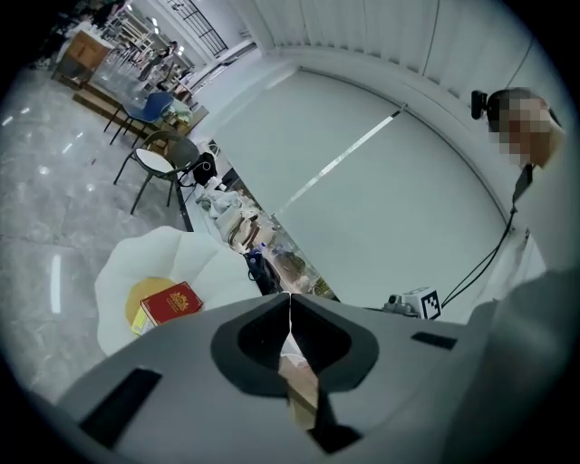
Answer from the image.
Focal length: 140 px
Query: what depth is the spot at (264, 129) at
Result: About 136.6 cm.
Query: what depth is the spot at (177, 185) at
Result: About 142.3 cm.
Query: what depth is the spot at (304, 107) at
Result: About 125.4 cm.
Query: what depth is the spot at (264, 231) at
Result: About 142.8 cm.
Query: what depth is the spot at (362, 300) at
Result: About 83.7 cm.
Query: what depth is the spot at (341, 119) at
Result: About 109.8 cm.
